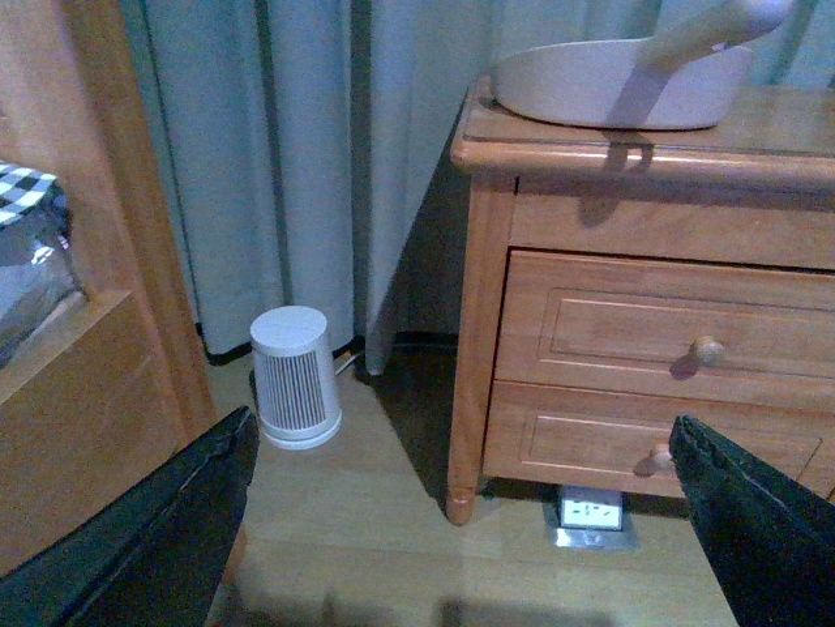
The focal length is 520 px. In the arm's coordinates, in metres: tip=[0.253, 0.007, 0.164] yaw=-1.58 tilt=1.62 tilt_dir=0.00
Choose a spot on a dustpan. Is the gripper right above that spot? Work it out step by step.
Dustpan: at (613, 85)
Where the gripper would land: below the image
Gap right in the image ≈ 0.142 m
Gap up in the image ≈ 0.359 m
Image right, in the arm's axes = (cos(yaw), sin(yaw)) = (cos(-1.58), sin(-1.58)) = (-0.009, -1.000)
Image up, in the arm's axes = (-sin(yaw), cos(yaw)) = (1.000, -0.009)
Move = gap right * image right + gap up * image up = 0.142 * (-0.009, -1.000) + 0.359 * (1.000, -0.009) = (0.358, -0.145) m
Target = tip + move = (0.253, 0.007) + (0.358, -0.145) = (0.611, -0.138) m
Length of the move = sqrt(0.358^2 + (-0.145)^2) = 0.386 m
Lined up (within 0.02 m)? 0.386 >= 0.02, so no
